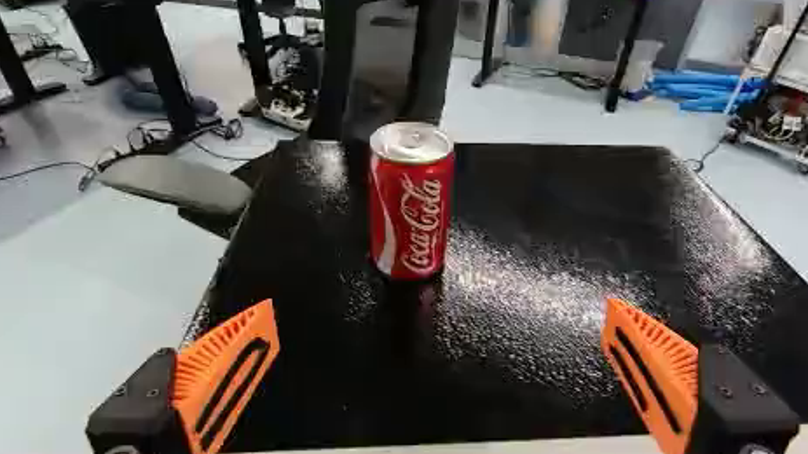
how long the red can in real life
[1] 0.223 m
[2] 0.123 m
[2] 0.123 m
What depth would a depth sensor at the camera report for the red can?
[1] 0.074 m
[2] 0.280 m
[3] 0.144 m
[2] 0.280 m
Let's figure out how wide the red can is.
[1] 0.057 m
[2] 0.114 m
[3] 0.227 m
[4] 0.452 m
[1] 0.057 m
